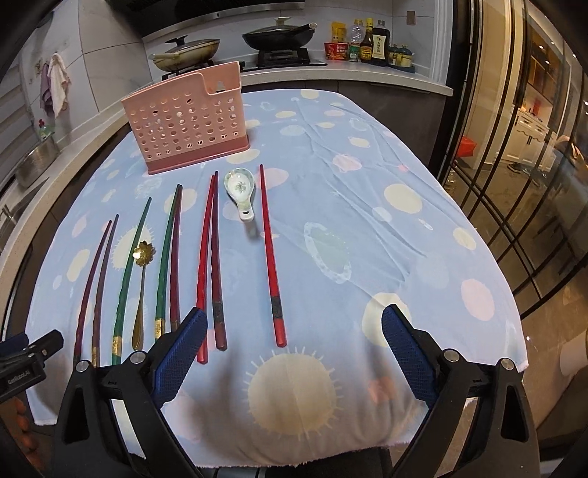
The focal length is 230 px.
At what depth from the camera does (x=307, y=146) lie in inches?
13.04

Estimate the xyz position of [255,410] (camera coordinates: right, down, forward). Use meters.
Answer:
(-0.028, 0.112, 0.126)

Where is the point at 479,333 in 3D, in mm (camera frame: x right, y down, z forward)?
(166, 78, 145)

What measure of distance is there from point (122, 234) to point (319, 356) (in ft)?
0.89

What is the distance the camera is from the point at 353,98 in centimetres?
69.7

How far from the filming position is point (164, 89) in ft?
0.71

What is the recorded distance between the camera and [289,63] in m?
0.71

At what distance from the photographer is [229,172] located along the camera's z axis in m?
0.27

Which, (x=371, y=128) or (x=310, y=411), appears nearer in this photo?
(x=310, y=411)

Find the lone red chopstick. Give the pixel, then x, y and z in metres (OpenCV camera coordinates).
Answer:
[270, 254], at (-0.022, 0.006, 0.205)

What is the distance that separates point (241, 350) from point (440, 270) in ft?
0.63

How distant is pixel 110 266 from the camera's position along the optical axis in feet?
0.67

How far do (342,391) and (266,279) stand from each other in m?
0.11

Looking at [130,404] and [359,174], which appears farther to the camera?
[359,174]

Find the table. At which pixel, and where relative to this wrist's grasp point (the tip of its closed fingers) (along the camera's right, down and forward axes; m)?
(423,235), offset (0.135, -0.048, 0.087)

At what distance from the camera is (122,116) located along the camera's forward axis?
1.770ft

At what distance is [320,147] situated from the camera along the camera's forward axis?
0.33 metres

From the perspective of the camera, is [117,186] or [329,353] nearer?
[329,353]

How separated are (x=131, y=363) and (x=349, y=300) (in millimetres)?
156
